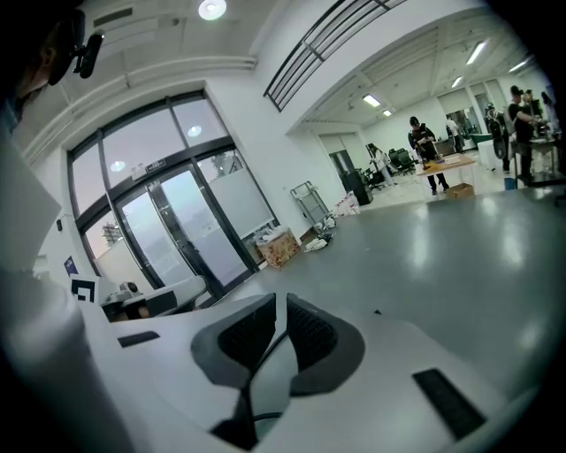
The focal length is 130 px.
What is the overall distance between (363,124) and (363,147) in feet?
3.460

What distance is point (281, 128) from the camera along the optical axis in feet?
8.964

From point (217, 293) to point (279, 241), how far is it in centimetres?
146.4

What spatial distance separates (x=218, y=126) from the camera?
2298 millimetres

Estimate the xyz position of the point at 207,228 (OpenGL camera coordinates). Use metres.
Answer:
(-1.297, 0.022, -2.189)

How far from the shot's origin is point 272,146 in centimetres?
260.1

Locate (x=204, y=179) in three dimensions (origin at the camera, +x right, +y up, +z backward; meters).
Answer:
(-1.383, 0.915, -2.157)

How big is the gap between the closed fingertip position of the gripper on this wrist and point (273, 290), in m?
1.769

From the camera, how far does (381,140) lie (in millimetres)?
4416

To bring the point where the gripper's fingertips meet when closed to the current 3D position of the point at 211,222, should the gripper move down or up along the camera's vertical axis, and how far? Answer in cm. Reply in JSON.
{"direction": "up", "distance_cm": 18.5}

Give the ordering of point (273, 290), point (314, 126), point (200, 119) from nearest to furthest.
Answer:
point (273, 290) < point (200, 119) < point (314, 126)

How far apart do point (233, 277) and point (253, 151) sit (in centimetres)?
242.0

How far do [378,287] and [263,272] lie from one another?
1857 millimetres

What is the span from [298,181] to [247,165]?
3.756 ft

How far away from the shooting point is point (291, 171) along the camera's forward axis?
9.141 feet

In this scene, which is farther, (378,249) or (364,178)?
(364,178)

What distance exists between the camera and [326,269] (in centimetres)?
157.1

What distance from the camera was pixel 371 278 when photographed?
1069 mm

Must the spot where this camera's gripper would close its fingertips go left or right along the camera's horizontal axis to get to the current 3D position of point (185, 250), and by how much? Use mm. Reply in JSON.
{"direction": "left", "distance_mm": 1606}

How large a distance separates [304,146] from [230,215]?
248.3cm

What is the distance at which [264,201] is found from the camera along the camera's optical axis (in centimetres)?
276.3

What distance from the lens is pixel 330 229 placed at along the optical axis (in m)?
2.668

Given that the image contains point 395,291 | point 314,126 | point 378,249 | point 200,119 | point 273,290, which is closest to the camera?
point 395,291

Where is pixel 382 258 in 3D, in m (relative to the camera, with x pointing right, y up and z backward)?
(1.047, -0.299, -1.198)

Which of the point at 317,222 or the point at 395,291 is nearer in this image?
the point at 395,291

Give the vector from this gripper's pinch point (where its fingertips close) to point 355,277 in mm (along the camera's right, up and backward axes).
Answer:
(736, -418, -1100)

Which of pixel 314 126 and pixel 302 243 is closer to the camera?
pixel 302 243
